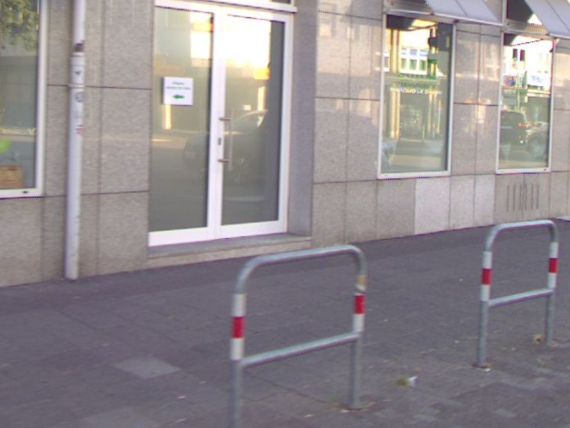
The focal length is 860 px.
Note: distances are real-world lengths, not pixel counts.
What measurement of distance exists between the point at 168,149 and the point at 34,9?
193 cm

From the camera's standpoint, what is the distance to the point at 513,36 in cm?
1299

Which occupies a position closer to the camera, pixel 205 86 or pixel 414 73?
pixel 205 86

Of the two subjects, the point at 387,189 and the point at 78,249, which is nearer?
the point at 78,249

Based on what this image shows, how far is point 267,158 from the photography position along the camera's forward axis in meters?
9.09

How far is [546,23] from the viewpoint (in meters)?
12.0

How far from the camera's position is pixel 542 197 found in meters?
12.5

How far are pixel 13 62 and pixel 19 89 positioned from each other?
25cm

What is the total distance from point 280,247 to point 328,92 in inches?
65.2

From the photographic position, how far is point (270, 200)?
9.42 m

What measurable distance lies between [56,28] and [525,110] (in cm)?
798

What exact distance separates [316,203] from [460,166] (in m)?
2.66

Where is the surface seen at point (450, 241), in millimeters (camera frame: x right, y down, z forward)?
(1794, 271, 9803)

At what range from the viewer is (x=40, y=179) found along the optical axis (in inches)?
263

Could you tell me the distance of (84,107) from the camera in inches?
270

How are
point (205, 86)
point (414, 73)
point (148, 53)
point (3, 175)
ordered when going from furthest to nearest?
point (414, 73) > point (205, 86) > point (148, 53) > point (3, 175)

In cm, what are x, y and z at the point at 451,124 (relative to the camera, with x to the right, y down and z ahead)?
(201, -107, 1075)

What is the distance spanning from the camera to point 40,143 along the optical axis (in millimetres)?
6650

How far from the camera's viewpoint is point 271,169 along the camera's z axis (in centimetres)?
929

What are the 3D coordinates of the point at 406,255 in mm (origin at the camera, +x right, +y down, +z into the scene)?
(1172, 377, 8725)

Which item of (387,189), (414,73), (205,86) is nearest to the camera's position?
(205,86)

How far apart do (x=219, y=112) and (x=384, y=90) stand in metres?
2.23

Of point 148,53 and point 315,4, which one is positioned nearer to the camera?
point 148,53
